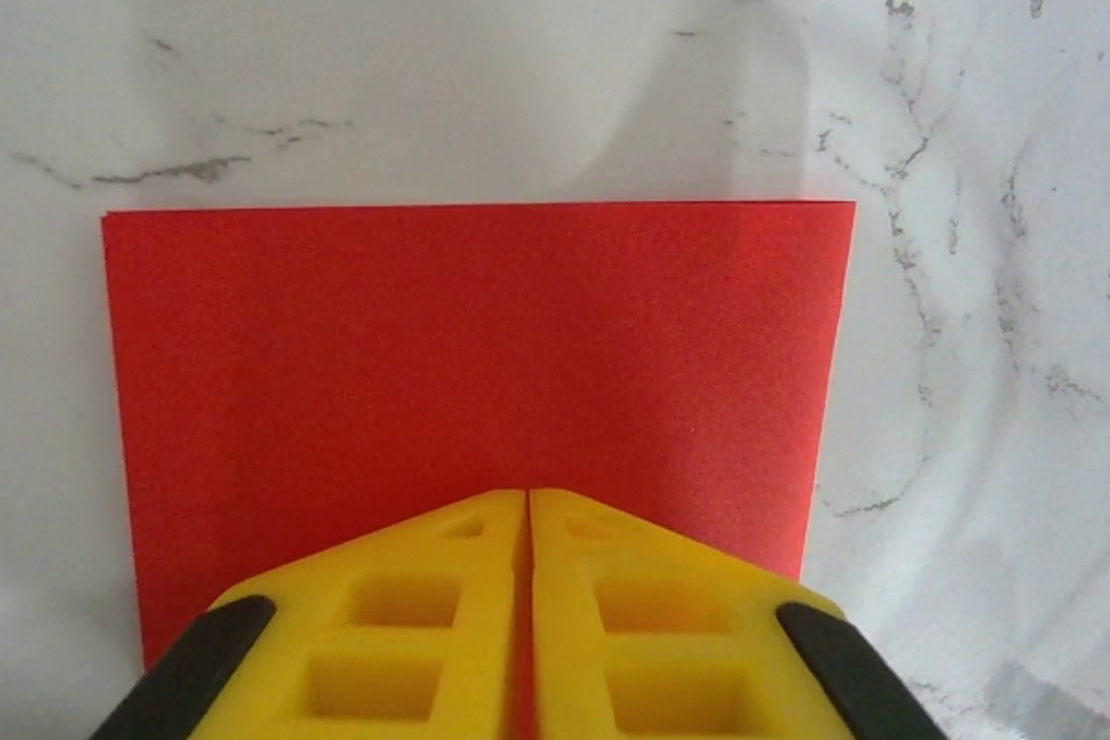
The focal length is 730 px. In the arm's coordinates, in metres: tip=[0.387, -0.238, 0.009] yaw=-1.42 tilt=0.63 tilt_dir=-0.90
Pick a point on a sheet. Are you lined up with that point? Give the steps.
Sheet: pixel (482, 362)
Where the gripper would land if it went straight down: (524, 526)
Gap right in the image: about -0.007 m
Gap up in the image: about 0.025 m
Image right, in the arm's axes = (cos(yaw), sin(yaw)) = (cos(-1.42), sin(-1.42)) = (0.150, -0.989)
Image up, in the arm's axes = (-sin(yaw), cos(yaw)) = (0.989, 0.150)
Move = gap right * image right + gap up * image up = -0.007 * (0.150, -0.989) + 0.025 * (0.989, 0.150) = (0.024, 0.011) m
Goal = tip + move = (0.387, -0.238) + (0.024, 0.011) = (0.411, -0.227) m
Distance to move = sqrt(0.024^2 + 0.011^2) = 0.026 m
Lined up (within 0.02 m)? 0.026 >= 0.02, so no
